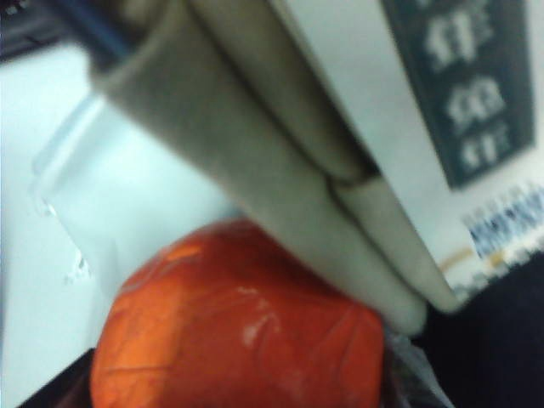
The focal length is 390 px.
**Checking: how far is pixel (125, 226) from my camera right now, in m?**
Pixel (125, 226) sits about 0.166 metres away.

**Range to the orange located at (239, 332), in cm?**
Around 7.4 centimetres.

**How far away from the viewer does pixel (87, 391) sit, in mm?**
It's 86 millimetres away.

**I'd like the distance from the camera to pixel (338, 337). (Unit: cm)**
Depth: 8.0 centimetres.

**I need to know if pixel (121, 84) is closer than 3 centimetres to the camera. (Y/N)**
N

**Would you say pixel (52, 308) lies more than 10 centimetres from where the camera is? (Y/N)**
Y

